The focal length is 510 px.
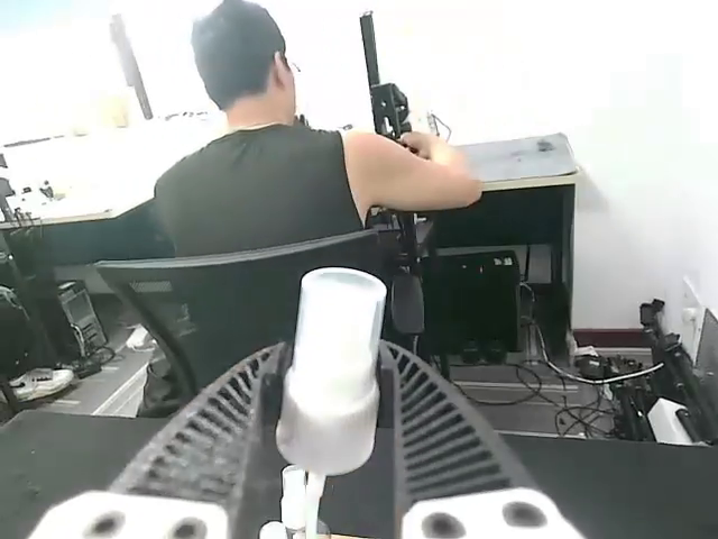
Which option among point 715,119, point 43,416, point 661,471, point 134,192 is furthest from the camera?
point 134,192

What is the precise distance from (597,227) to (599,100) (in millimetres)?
385

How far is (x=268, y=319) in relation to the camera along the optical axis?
80.4 centimetres

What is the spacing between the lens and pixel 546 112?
1536 mm

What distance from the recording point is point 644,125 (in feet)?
4.70

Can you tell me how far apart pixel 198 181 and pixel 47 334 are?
62.91 inches

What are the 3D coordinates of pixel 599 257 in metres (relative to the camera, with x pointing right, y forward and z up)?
(0.794, 1.641, 0.017)

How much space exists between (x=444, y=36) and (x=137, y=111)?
4.199ft

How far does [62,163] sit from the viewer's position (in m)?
2.25

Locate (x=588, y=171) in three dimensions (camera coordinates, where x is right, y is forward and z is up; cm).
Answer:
(71.4, 154.7, 27.7)

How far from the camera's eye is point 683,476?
456 mm

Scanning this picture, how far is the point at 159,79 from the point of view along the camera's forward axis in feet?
6.64

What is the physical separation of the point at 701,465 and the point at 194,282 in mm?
667

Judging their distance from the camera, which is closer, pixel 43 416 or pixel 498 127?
pixel 43 416

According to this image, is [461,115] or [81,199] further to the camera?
[81,199]

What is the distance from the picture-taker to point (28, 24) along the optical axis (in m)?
2.07

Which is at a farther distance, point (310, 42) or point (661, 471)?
point (310, 42)

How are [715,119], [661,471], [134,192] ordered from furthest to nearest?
[134,192], [715,119], [661,471]

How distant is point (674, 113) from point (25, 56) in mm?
2415

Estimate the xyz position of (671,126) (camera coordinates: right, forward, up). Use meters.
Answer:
(0.879, 1.407, 0.376)

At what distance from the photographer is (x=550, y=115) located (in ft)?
5.03

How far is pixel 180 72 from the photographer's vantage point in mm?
1985

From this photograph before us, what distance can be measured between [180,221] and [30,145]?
5.854 feet
